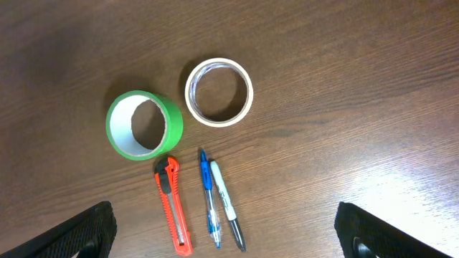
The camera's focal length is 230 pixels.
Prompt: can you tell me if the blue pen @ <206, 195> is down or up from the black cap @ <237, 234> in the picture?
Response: Up

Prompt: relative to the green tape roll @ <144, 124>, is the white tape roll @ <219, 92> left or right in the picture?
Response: Right

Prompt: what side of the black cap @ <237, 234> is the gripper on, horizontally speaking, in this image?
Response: Left

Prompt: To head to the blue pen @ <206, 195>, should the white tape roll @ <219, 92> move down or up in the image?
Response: Down

